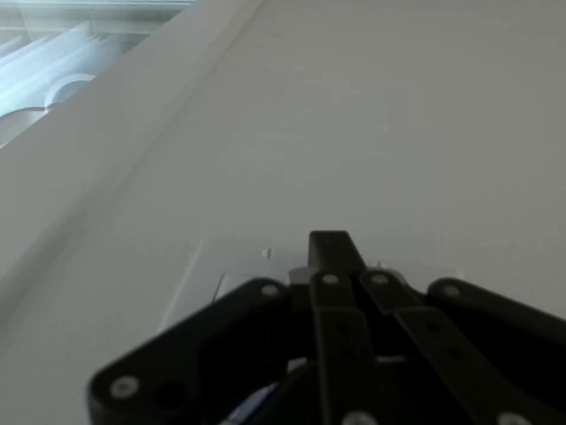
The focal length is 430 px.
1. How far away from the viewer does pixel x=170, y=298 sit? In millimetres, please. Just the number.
174
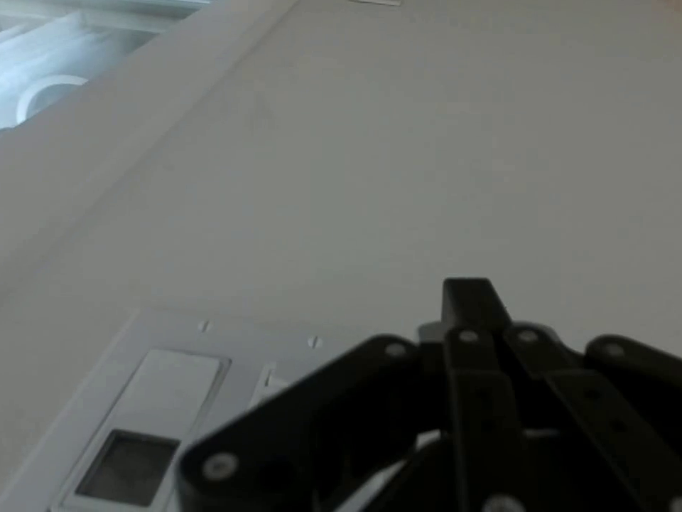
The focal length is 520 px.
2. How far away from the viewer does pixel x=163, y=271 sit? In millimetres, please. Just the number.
256
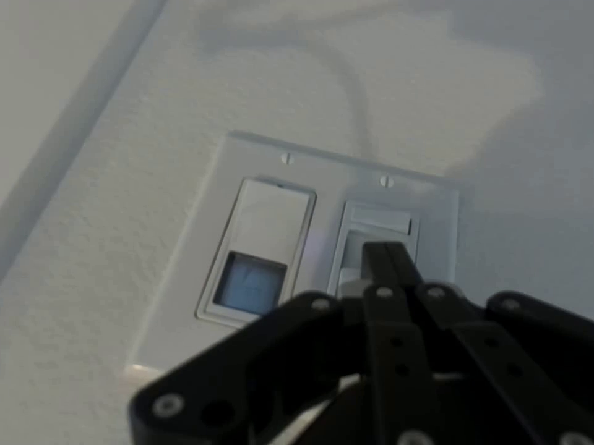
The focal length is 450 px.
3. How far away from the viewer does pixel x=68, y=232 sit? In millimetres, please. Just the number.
185
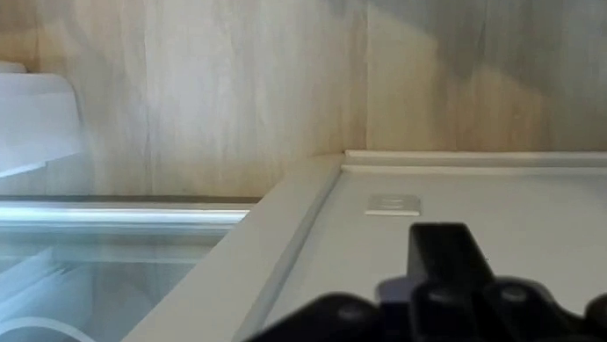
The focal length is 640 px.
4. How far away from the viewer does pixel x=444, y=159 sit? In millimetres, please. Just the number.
1254
